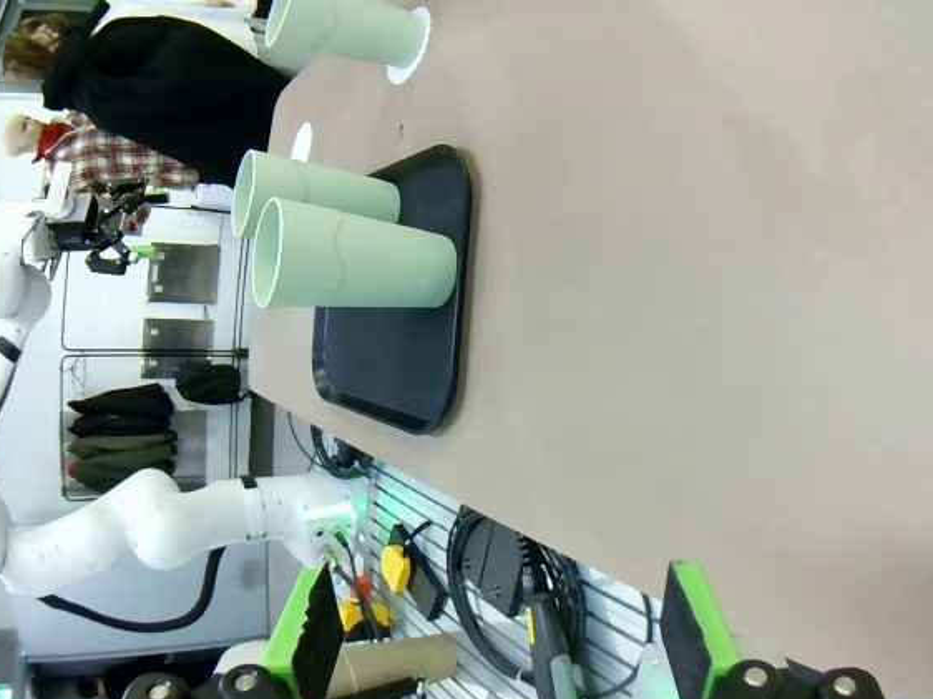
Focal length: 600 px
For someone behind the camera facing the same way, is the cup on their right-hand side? No.
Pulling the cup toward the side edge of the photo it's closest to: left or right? Left.
